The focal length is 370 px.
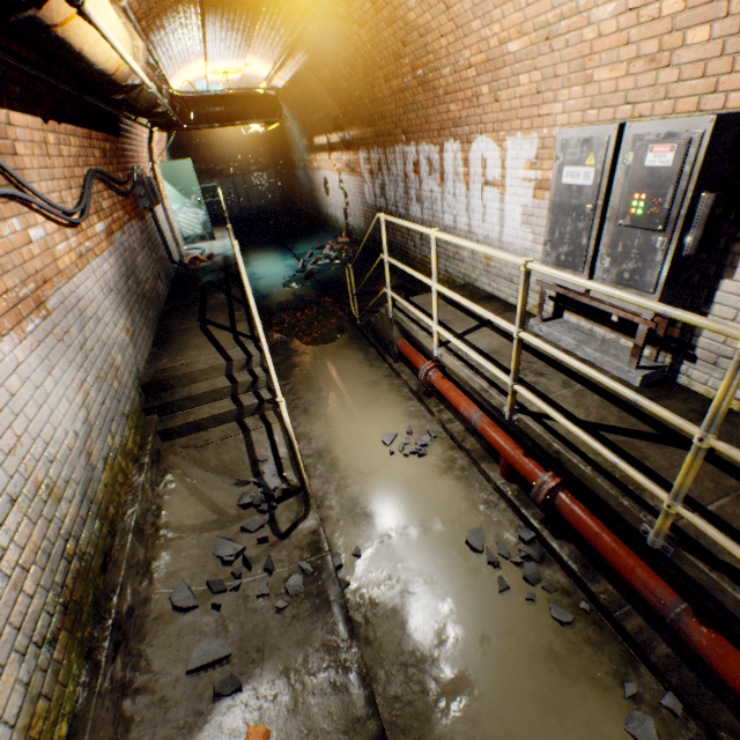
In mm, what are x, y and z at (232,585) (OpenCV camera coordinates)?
(-1046, 1646, 2824)

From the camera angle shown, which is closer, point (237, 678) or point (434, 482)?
point (237, 678)

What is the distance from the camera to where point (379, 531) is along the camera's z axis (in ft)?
11.1

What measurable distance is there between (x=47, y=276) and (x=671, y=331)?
16.3ft

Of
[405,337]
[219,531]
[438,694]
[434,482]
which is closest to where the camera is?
[438,694]

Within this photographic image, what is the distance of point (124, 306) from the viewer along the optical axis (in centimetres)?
434

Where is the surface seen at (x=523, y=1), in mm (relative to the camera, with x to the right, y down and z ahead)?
(1270, -3052, 3066)

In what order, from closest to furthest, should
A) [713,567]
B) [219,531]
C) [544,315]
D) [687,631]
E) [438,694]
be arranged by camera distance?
[713,567] → [687,631] → [438,694] → [219,531] → [544,315]

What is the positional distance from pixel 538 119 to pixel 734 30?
162 centimetres

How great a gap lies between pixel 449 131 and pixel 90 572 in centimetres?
592

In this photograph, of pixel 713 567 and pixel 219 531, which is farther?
pixel 219 531

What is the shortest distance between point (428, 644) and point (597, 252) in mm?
3389

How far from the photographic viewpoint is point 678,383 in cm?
313

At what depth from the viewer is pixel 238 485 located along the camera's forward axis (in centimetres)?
375

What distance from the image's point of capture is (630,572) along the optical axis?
2.37 m

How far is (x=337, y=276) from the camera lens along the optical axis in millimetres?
9406

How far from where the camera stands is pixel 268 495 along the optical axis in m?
3.58

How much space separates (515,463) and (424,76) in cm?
492

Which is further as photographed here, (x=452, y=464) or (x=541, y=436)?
(x=452, y=464)

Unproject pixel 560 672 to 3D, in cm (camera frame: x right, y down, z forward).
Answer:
(122, 194, 238)

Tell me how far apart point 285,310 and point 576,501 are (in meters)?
6.49

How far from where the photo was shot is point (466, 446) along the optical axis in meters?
3.97

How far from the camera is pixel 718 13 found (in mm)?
2145
